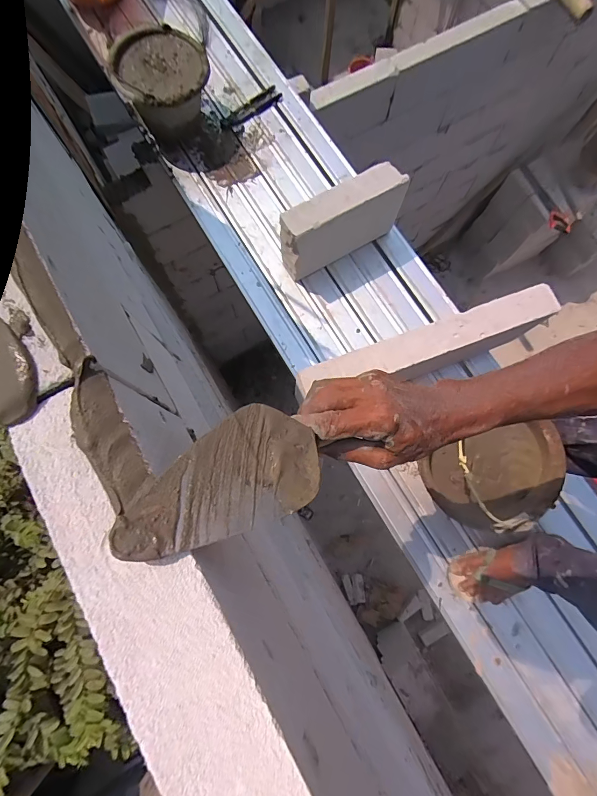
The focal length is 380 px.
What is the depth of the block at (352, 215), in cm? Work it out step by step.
Edge pixels: (281, 253), (409, 183)
True span ≈ 37.7 cm
Apparent span = √((409 − 281)² + (253 − 183)²) = 146 px
Distance = focal length × true span ÷ apparent span = 380 × 37.7 ÷ 146 = 98.1 cm
